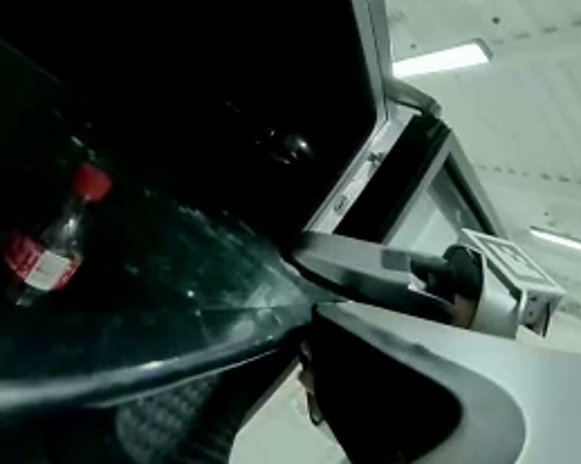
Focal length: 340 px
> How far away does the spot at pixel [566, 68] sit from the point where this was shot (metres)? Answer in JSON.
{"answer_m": 1.92}
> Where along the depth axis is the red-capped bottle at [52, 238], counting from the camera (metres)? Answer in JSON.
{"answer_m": 0.21}
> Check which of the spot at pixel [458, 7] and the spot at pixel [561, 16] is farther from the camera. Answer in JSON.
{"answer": "spot at pixel [458, 7]"}
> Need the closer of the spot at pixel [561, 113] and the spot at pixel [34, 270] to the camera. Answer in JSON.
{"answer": "spot at pixel [34, 270]"}
